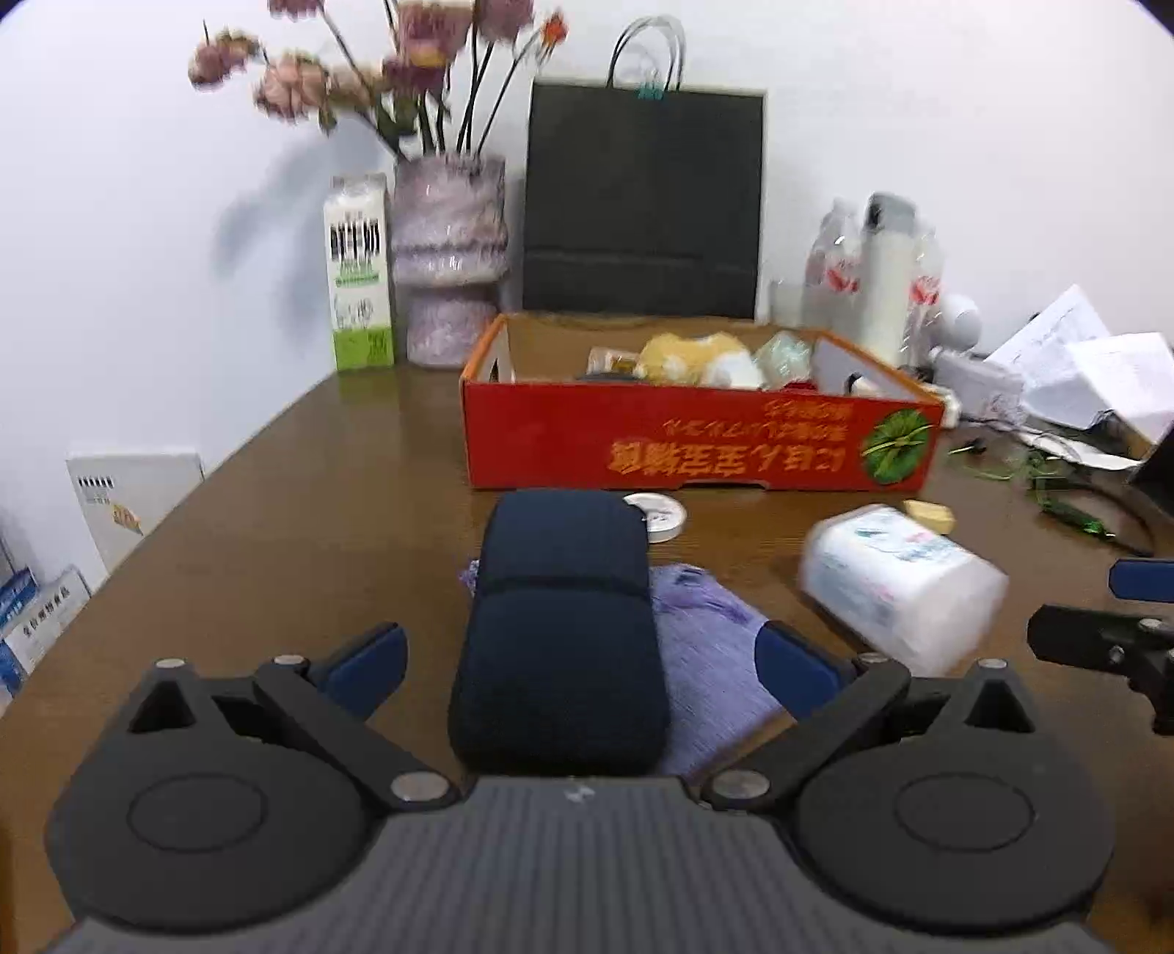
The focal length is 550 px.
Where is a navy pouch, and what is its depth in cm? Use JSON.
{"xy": [560, 630], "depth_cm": 18.5}
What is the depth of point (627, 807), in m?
0.06
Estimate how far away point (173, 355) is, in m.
0.69
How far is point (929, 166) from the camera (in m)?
0.55
